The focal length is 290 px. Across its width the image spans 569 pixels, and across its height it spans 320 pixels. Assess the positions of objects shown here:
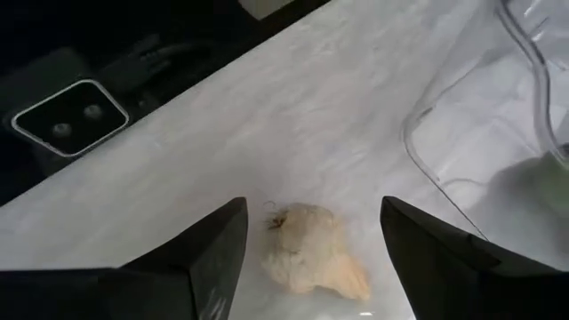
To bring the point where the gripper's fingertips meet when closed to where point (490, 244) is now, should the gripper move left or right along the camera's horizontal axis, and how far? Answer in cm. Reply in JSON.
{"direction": "right", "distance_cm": 3.9}

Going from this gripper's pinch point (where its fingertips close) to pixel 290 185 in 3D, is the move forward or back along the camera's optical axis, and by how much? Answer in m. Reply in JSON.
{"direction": "forward", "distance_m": 0.076}

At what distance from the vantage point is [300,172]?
0.189 m

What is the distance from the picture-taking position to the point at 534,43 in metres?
0.237

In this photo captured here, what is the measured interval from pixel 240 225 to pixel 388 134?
14.5cm

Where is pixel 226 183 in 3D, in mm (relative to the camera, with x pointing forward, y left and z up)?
(185, 38, -14)

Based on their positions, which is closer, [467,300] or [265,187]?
[467,300]

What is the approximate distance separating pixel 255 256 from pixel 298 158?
6.8cm

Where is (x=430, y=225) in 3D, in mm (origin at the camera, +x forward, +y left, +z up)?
(80, -41, -18)

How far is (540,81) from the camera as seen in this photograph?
22.3 cm

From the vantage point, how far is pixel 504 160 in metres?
0.198

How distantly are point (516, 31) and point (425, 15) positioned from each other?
78 mm

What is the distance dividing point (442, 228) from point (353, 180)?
0.111 metres

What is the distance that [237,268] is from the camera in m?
0.092

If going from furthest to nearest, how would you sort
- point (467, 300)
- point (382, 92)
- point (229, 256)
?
1. point (382, 92)
2. point (229, 256)
3. point (467, 300)

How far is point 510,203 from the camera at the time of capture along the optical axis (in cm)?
18.7

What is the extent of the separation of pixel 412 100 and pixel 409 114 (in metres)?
0.012

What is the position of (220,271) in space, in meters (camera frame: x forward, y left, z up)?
(0.075, 0.017, -0.029)

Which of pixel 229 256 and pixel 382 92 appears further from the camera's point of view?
pixel 382 92

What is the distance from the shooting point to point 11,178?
0.545 feet

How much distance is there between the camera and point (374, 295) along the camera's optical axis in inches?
6.49

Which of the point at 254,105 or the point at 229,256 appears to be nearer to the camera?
the point at 229,256

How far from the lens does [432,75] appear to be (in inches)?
8.71

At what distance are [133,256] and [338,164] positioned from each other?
0.137m

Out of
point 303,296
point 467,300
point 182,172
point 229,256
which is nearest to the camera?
point 467,300

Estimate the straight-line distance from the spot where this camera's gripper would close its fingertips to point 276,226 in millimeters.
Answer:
70

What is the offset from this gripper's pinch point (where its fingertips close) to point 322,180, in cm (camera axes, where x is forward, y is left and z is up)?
(7.9, -1.3, 0.6)
